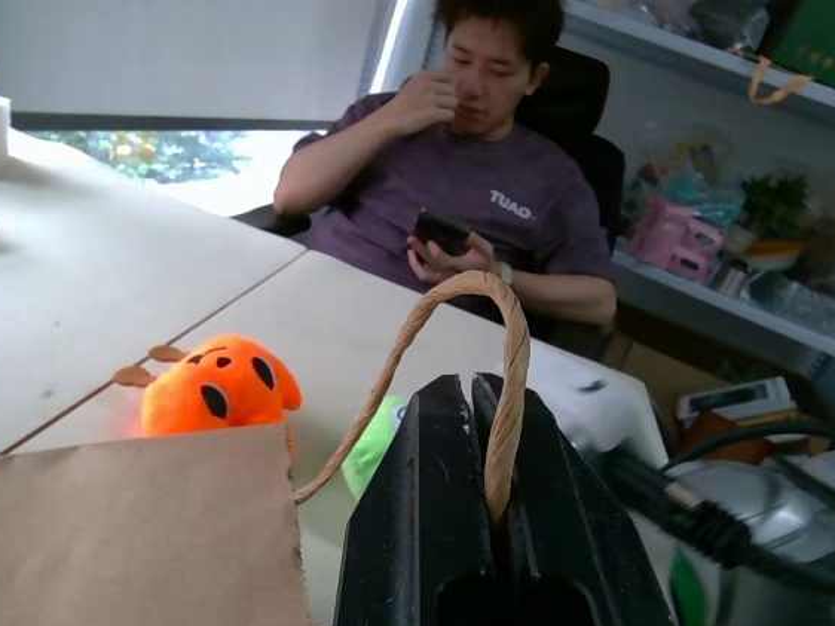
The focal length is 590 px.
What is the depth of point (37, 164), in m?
0.60
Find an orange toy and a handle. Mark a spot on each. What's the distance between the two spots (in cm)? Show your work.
Orange toy: pixel (222, 384), depth ~ 31.5 cm
Handle: pixel (513, 379), depth ~ 7.3 cm
Gap in the image plane ~ 11.4 cm
Depth gap = 31.5 - 7.3 = 24.2 cm
Distance = sqrt(gap in the image plane**2 + depth gap**2) = sqrt(11.4**2 + 24.2**2) = 26.8 cm
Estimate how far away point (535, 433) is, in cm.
7.4
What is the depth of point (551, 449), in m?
0.07
